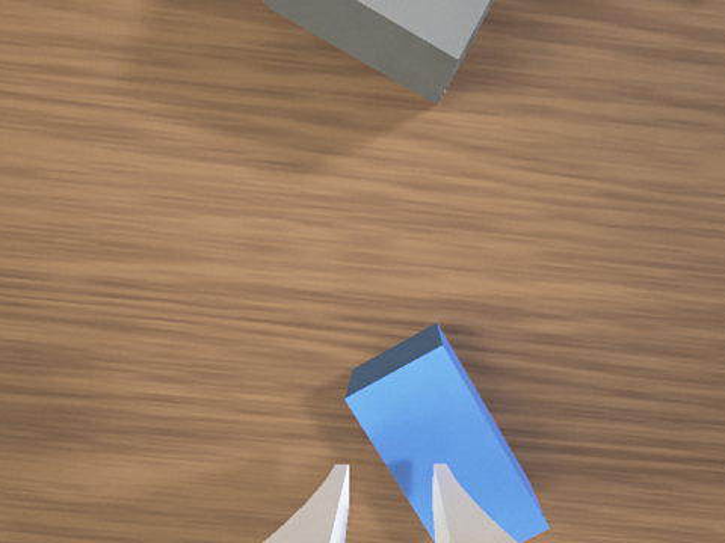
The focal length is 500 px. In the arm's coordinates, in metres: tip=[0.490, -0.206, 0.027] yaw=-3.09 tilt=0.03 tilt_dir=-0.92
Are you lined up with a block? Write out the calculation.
Block: at (440, 429)
Spot straight below the gripper: (391, 460)
Error right in the image ≈ 0.012 m
Error up in the image ≈ 0.008 m
Image right, in the arm's axes = (cos(yaw), sin(yaw)) = (cos(-3.09), sin(-3.09)) = (-0.999, -0.052)
Image up, in the arm's axes = (-sin(yaw), cos(yaw)) = (0.052, -0.999)
Move = error right × image right + error up × image up = 0.012 × (-0.999, -0.052) + 0.008 × (0.052, -0.999) = (-0.012, -0.009) m
New position = tip + move = (0.490, -0.206) + (-0.012, -0.009) = (0.478, -0.215) m
Distance to move = √((-0.012)² + (-0.009)²) = 0.015 m
Lined up (within 0.02 m)? 0.015 < 0.02, so yes
